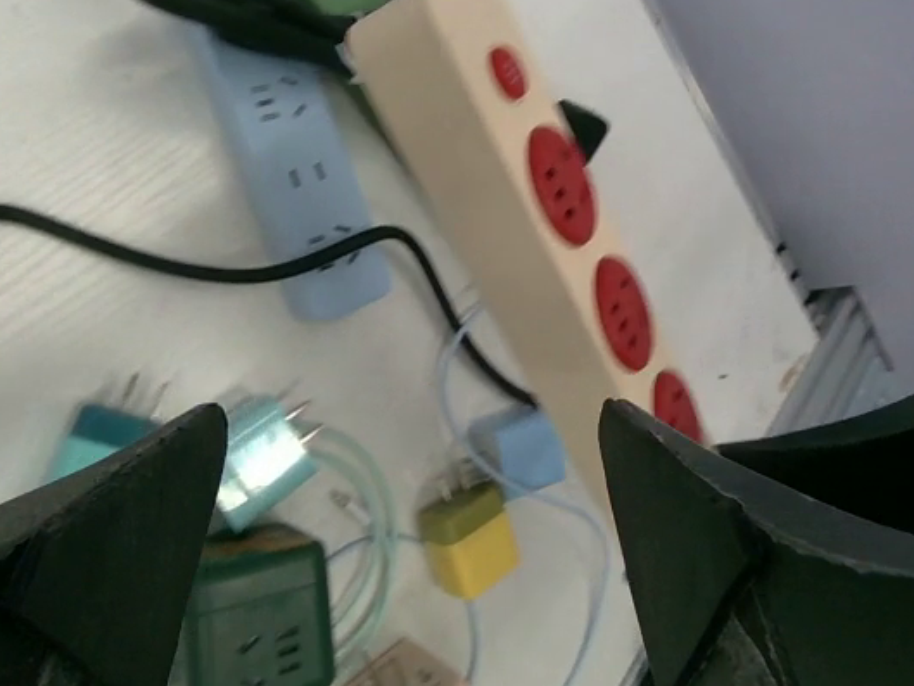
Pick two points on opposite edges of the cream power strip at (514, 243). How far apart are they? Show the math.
True size ≈ 4.4 cm
Endpoints: (468, 267), (596, 203)
Apparent size = √((596 − 468)² + (267 − 203)²) = 143 px
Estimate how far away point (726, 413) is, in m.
0.499
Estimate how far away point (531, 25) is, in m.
0.416
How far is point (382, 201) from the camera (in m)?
0.352
